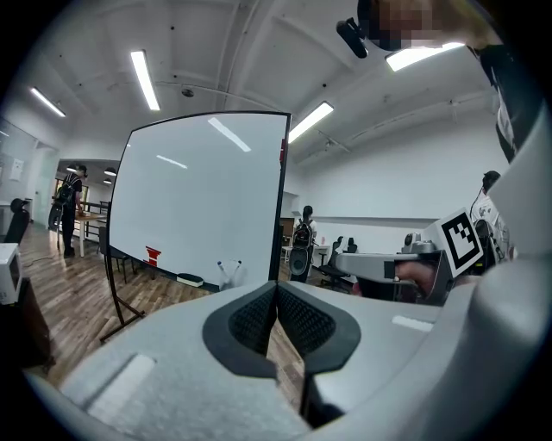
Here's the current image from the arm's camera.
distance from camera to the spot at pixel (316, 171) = 388.0 cm
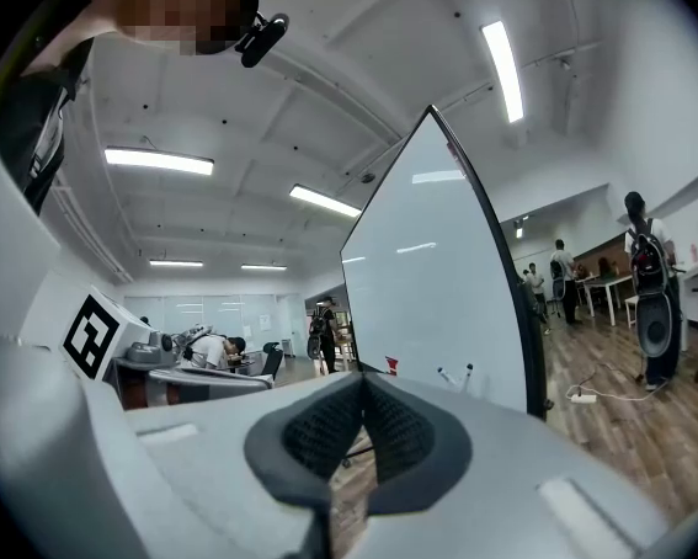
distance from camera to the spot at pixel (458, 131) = 220.3 cm
